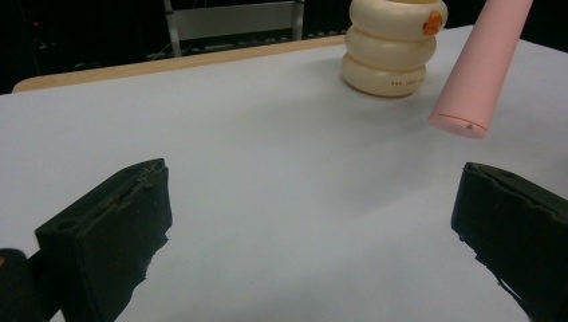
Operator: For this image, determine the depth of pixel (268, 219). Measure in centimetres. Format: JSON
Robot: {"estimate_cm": 20.0}
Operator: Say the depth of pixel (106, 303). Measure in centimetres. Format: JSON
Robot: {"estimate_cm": 6.2}
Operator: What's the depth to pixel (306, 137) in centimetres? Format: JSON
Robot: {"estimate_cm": 27.5}
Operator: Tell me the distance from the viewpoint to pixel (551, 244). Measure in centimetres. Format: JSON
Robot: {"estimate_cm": 6.2}
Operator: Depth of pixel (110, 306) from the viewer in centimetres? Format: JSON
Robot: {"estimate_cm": 6.3}
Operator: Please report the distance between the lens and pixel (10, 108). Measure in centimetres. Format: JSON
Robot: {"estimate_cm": 29.8}
